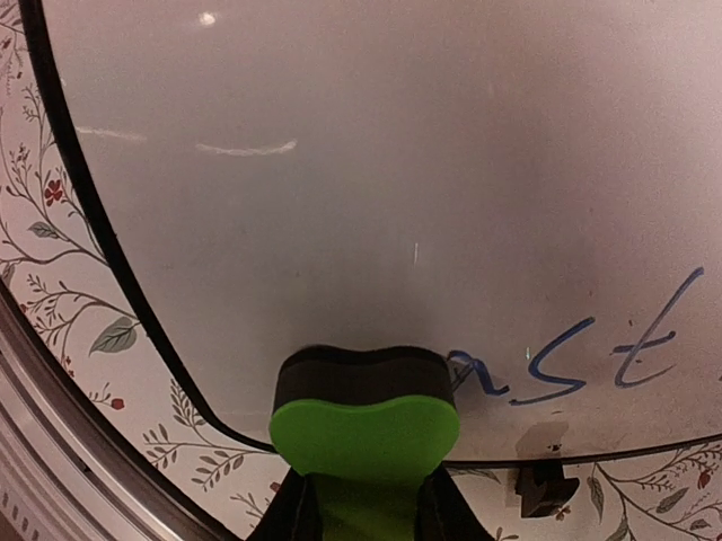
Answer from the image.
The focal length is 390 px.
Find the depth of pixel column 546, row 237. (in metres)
Approximately 0.061 metres
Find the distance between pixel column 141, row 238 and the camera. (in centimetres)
Approximately 6.8 centimetres
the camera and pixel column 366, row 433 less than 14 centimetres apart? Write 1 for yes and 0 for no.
1
